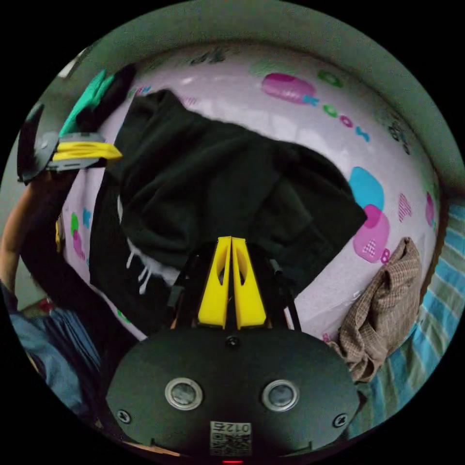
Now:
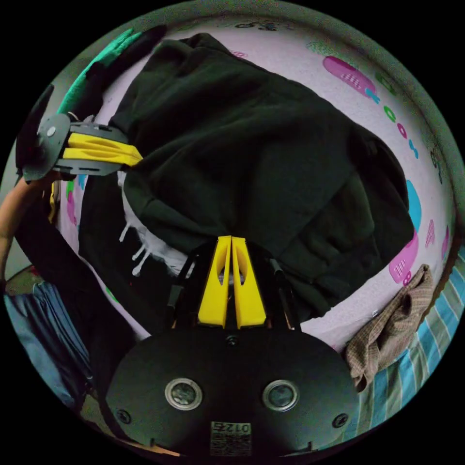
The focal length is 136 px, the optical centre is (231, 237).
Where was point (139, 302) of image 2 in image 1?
[147, 316]
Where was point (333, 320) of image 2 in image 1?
[310, 308]
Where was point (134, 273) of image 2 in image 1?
[141, 292]
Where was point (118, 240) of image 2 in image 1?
[125, 266]
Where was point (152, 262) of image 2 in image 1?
[153, 279]
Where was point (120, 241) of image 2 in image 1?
[127, 267]
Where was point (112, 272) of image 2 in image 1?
[122, 295]
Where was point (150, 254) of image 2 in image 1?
[152, 273]
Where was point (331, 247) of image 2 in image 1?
[275, 244]
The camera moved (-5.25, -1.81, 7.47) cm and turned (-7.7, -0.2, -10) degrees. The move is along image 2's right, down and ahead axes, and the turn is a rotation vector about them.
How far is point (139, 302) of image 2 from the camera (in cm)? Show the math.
Same point in image 1: (147, 316)
Lens distortion: too large to triangulate
Estimated depth ≈ 27.8 cm
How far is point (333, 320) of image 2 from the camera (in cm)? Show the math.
Same point in image 1: (310, 308)
Lens distortion: too large to triangulate
Estimated depth ≈ 20.4 cm
